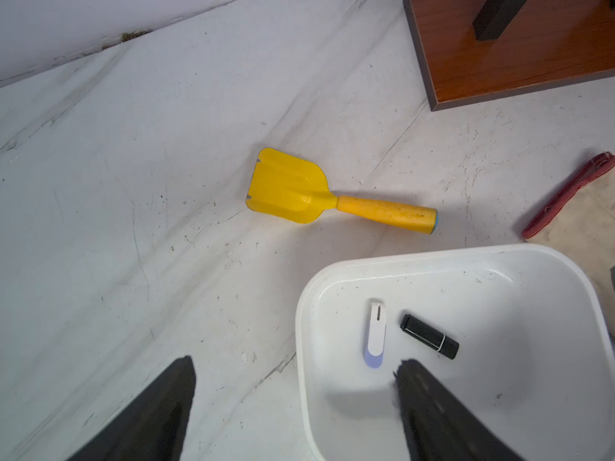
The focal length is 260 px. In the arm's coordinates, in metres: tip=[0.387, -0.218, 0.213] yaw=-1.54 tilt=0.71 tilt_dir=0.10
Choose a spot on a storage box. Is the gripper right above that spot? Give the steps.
Storage box: at (300, 343)
Going straight down, the gripper lands at: (311, 321)
Offset right in the picture ~ -0.008 m
Offset up in the picture ~ -0.011 m
Picture right, in the arm's axes = (cos(yaw), sin(yaw)) = (cos(-1.54), sin(-1.54)) = (0.031, -1.000)
Picture up, in the arm's axes = (-sin(yaw), cos(yaw)) = (1.000, 0.031)
Move = offset right * picture right + offset up * picture up = -0.008 * (0.031, -1.000) + (-0.011) * (1.000, 0.031) = (-0.011, 0.008) m
New position = tip + move = (0.387, -0.218) + (-0.011, 0.008) = (0.376, -0.210) m
Distance to move = sqrt((-0.011)**2 + 0.008**2) = 0.014 m
Lined up (within 0.02 m)? 0.014 < 0.02, so yes
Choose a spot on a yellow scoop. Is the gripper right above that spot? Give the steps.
Yellow scoop: at (295, 191)
Going straight down, the gripper lands at: (311, 321)
Offset right in the picture ~ -0.015 m
Offset up in the picture ~ 0.132 m
Picture right, in the arm's axes = (cos(yaw), sin(yaw)) = (cos(-1.54), sin(-1.54)) = (0.031, -1.000)
Picture up, in the arm's axes = (-sin(yaw), cos(yaw)) = (1.000, 0.031)
Move = offset right * picture right + offset up * picture up = -0.015 * (0.031, -1.000) + 0.132 * (1.000, 0.031) = (0.132, 0.019) m
New position = tip + move = (0.387, -0.218) + (0.132, 0.019) = (0.519, -0.199) m
Distance to move = sqrt(0.132**2 + 0.019**2) = 0.133 m
Lined up (within 0.02 m)? 0.133 >= 0.02, so no
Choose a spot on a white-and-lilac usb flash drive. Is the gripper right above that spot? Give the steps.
White-and-lilac usb flash drive: at (376, 332)
Going straight down, the gripper lands at: (311, 321)
Offset right in the picture ~ 0.066 m
Offset up in the picture ~ -0.010 m
Picture right, in the arm's axes = (cos(yaw), sin(yaw)) = (cos(-1.54), sin(-1.54)) = (0.031, -1.000)
Picture up, in the arm's axes = (-sin(yaw), cos(yaw)) = (1.000, 0.031)
Move = offset right * picture right + offset up * picture up = 0.066 * (0.031, -1.000) + (-0.010) * (1.000, 0.031) = (-0.008, -0.066) m
New position = tip + move = (0.387, -0.218) + (-0.008, -0.066) = (0.379, -0.284) m
Distance to move = sqrt((-0.008)**2 + (-0.066)**2) = 0.066 m
Lined up (within 0.02 m)? 0.066 >= 0.02, so no
